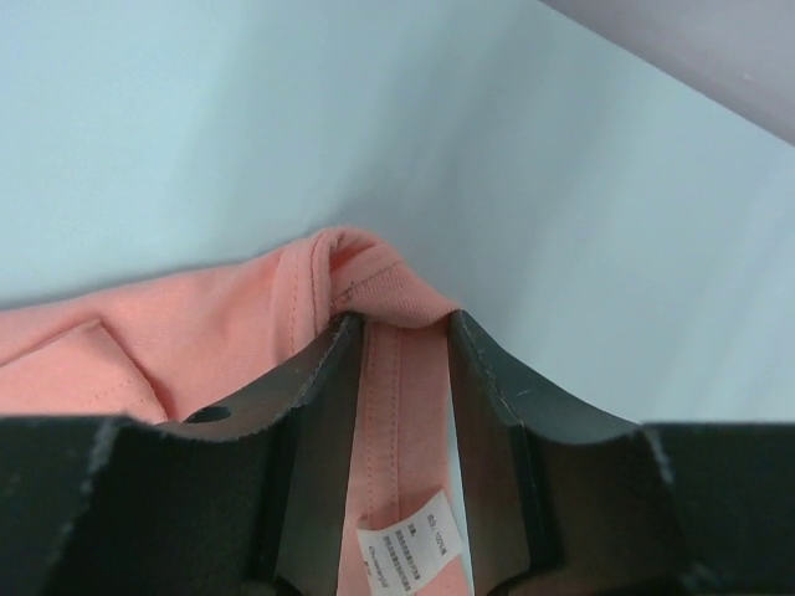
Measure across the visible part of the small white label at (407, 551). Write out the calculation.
True span ≈ 3.2 cm
Endpoints: (367, 570), (456, 529)
Apparent span = sqrt((456 - 367)^2 + (570 - 529)^2) = 98 px
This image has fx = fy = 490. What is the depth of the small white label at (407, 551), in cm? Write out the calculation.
Depth = focal length * true span / apparent span = 490 * 3.2 / 98 = 16.0 cm
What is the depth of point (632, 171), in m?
0.159
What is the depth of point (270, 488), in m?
0.071
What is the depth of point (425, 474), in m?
0.157
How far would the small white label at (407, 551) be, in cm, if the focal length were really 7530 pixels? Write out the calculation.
Depth = focal length * true span / apparent span = 7530 * 3.2 / 98 = 245.9 cm
